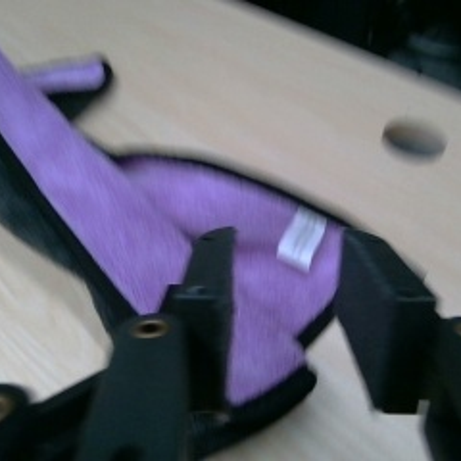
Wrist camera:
[request] What does the white tag measure across?
[reply] 22 millimetres
